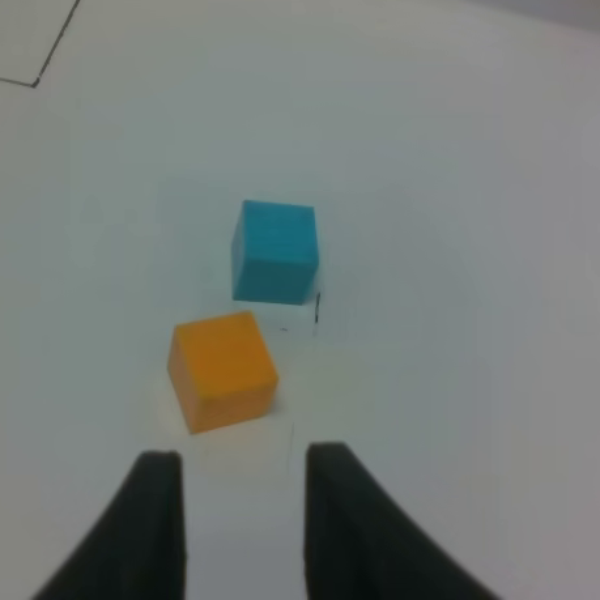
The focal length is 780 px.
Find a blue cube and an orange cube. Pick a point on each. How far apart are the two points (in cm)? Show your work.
Blue cube: pixel (273, 250), depth: about 41.5 cm
Orange cube: pixel (221, 371), depth: about 36.7 cm
Offset in the image plane: about 6.6 cm
Depth offset = 41.5 - 36.7 = 4.8 cm
Total distance = sqrt(offset in the image plane^2 + depth offset^2) = sqrt(6.6^2 + 4.8^2) = 8.2 cm
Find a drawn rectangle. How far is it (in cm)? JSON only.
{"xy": [35, 83], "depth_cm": 54.0}
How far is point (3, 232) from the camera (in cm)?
45.3
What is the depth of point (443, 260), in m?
0.48
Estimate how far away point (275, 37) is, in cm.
60.6
